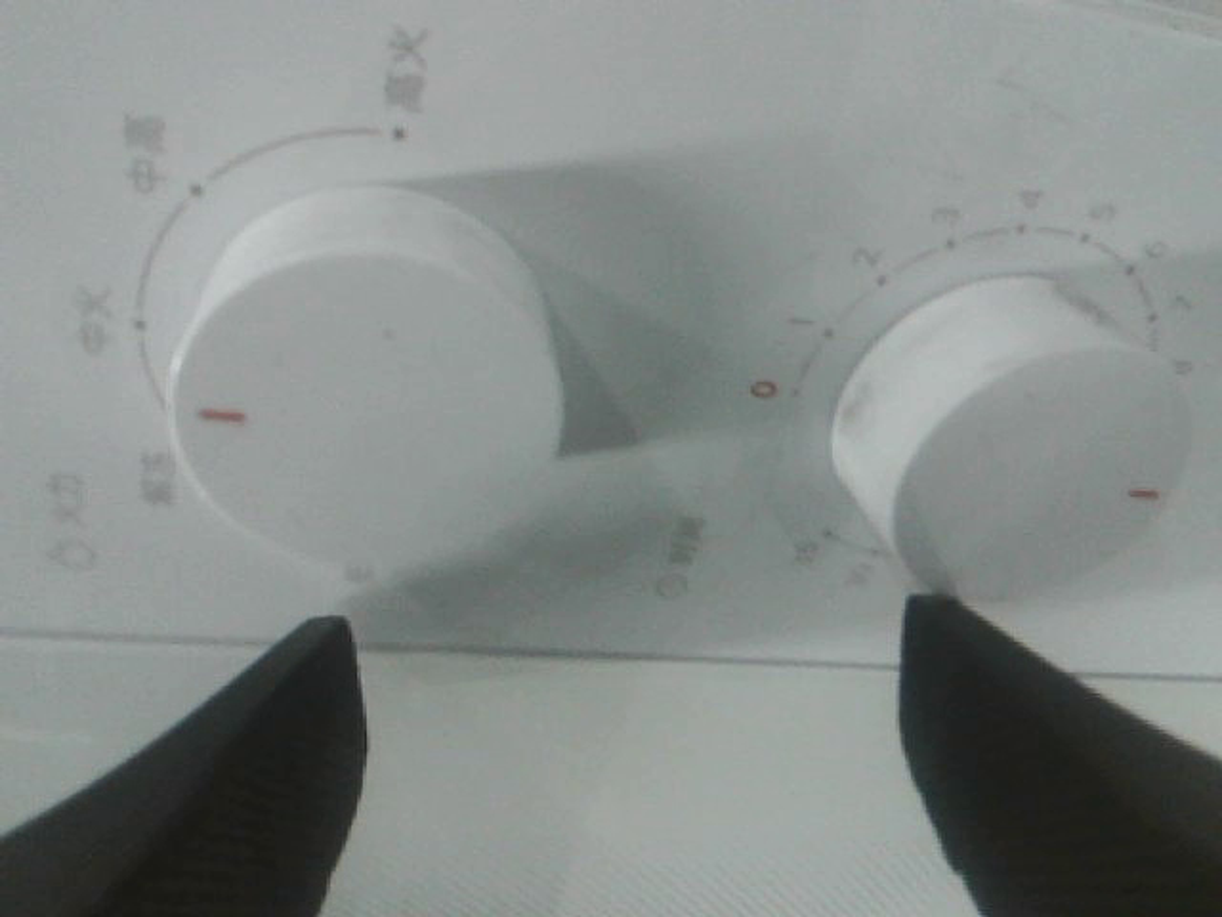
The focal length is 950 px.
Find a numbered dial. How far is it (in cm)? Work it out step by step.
Position in the image: (1012, 449)
Endpoints: (881, 536), (1127, 342)
Size in pixels = √((1127 − 881)² + (536 − 342)²) = 313 px
Actual size ≈ 3.4 cm
Depth = focal length × actual size / size in pixels = 950 × 3.4 / 313 = 10.3 cm
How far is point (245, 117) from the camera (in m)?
0.093
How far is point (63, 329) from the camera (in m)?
0.104
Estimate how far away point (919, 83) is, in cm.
9.9
